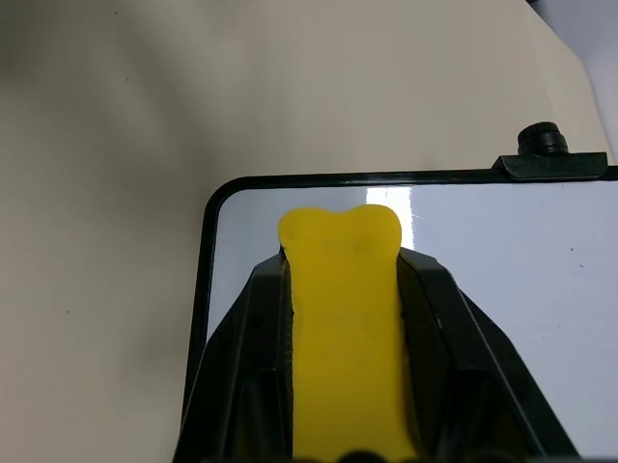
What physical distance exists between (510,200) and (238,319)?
0.082 meters

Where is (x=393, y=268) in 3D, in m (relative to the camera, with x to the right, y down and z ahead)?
(0.021, 0.009, 0.091)

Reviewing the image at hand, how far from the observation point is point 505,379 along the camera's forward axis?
0.060 meters

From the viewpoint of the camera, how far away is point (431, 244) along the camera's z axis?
0.344ft

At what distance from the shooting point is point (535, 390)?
0.060 meters

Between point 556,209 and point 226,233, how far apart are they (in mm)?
93

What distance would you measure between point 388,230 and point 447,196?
0.024 m

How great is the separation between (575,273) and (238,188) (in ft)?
0.313

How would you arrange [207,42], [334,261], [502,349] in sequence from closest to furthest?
[502,349] < [334,261] < [207,42]

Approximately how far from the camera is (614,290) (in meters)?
0.101

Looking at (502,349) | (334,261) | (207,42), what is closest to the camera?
(502,349)

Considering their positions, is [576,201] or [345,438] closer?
[345,438]

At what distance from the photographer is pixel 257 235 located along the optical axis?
0.105 metres

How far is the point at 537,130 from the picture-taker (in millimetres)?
108

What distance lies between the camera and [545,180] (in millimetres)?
107

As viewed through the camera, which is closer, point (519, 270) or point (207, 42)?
point (519, 270)

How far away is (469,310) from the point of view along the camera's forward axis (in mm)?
72

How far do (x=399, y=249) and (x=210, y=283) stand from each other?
5.0 centimetres

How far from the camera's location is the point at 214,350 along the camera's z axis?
0.218 feet

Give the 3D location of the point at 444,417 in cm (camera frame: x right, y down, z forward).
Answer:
(2.4, 3.2, 6.6)

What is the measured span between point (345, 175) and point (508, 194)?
4.6 centimetres

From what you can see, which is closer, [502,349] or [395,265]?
[502,349]

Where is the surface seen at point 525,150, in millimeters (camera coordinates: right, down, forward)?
(65, -23, 110)
